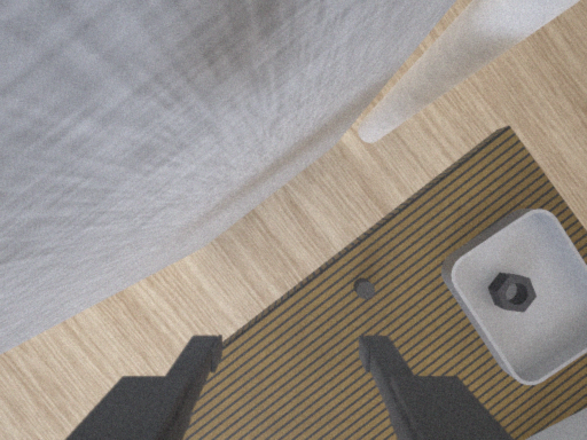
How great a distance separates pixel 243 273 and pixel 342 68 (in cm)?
113.5

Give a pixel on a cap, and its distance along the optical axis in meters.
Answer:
(364,288), 0.413 meters

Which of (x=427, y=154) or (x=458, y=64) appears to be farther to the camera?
(x=427, y=154)

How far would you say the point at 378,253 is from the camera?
0.43 meters

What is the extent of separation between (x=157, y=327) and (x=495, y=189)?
125.8 cm

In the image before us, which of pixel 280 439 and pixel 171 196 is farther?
pixel 280 439

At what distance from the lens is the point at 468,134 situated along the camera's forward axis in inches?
53.75

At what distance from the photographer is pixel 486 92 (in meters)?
1.36

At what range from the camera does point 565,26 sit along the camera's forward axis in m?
1.36

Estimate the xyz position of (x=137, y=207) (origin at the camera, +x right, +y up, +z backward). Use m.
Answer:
(-0.103, 0.008, -0.248)

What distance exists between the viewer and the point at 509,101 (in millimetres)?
1363

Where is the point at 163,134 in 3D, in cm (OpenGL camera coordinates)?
(-5.8, 3.8, -16.9)

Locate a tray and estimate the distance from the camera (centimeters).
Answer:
[554,283], 43.6 centimeters

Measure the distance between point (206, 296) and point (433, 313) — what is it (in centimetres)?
106.0

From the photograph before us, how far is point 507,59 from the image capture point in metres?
1.36

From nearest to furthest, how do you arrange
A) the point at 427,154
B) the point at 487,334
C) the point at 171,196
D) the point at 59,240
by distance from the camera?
the point at 59,240, the point at 171,196, the point at 487,334, the point at 427,154

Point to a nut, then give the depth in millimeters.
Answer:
(519,297), 427 millimeters

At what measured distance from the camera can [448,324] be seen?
0.44m

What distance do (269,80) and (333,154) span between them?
3.855ft

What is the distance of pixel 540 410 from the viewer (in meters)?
0.45
